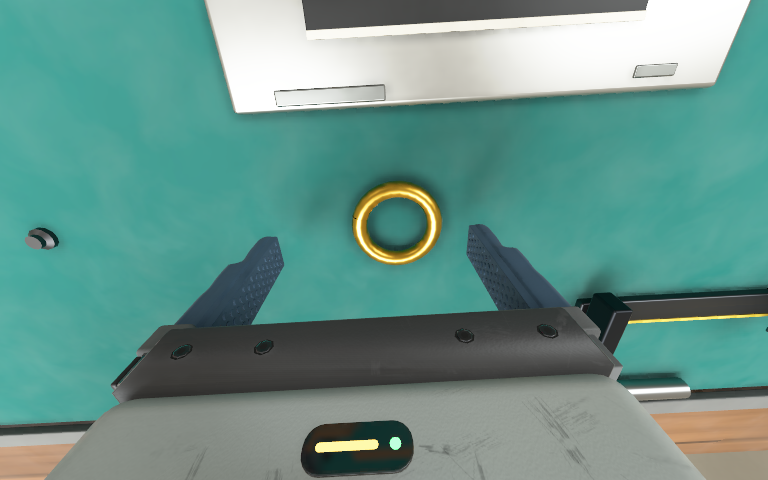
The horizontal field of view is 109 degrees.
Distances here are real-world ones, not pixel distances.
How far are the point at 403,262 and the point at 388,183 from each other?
0.187 feet

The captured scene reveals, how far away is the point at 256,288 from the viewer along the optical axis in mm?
130

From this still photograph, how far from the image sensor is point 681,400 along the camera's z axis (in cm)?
27.8

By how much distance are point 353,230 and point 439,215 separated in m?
0.058

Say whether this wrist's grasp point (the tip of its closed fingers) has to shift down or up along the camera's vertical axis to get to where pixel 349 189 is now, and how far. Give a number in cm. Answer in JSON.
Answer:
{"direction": "up", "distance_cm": 3.6}

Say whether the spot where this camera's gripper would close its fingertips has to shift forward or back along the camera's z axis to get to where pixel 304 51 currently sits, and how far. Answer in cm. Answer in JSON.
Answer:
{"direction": "back", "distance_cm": 2.2}

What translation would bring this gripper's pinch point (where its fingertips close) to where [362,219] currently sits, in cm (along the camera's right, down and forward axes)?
(-0.8, -1.7, 1.6)

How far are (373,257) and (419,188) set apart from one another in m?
0.057

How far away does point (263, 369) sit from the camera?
0.063m

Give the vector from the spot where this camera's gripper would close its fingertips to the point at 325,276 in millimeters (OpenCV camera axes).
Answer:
(-39, 25, 48)

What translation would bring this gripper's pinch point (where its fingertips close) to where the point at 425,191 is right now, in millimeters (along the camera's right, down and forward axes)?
(32, -34, 11)

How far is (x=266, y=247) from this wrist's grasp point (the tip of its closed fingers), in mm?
59

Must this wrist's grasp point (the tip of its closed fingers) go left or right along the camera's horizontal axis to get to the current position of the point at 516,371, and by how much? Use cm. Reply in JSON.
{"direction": "right", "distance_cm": 3.5}

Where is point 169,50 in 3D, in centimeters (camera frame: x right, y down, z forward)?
(-11.3, -10.0, 14.5)

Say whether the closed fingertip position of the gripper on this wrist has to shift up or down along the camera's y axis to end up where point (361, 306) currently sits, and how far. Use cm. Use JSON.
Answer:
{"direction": "down", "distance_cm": 5.1}

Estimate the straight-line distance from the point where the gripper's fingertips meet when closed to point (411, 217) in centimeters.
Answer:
4.1

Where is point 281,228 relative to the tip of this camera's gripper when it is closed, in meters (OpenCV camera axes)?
(-0.066, -0.011, 0.029)

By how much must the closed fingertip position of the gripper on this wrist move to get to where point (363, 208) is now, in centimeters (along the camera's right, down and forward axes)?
(-0.7, -2.3, 1.2)

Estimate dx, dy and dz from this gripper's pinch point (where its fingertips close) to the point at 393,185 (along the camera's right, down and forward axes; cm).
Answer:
(1.2, -3.7, 0.7)

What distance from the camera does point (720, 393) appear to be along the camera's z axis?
0.282 meters
